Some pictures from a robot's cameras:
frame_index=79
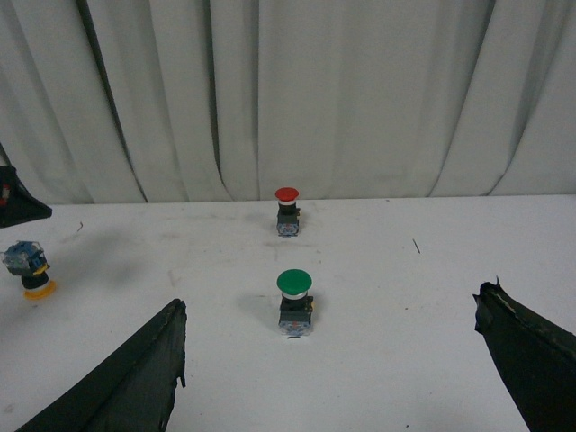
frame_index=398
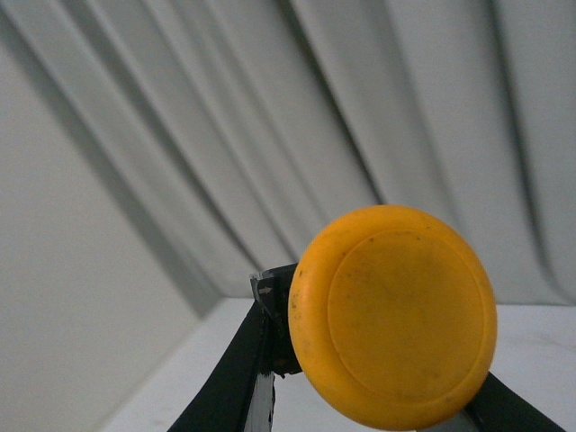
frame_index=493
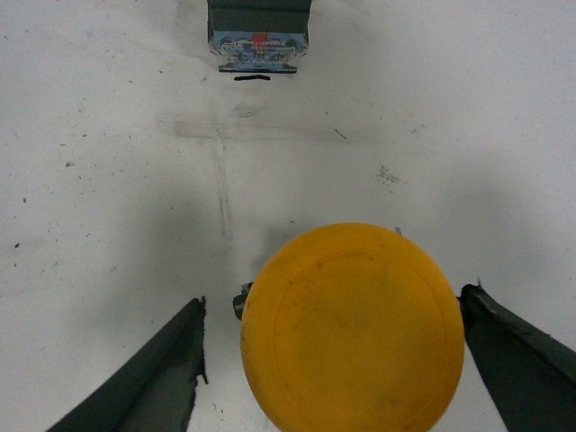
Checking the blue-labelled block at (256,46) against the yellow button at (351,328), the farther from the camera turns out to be the blue-labelled block.
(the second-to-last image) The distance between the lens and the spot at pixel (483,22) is 0.313 metres.
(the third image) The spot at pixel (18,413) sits 0.121 metres from the camera.
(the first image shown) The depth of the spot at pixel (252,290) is 0.496 metres.
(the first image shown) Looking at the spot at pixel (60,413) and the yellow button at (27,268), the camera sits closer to the spot at pixel (60,413).
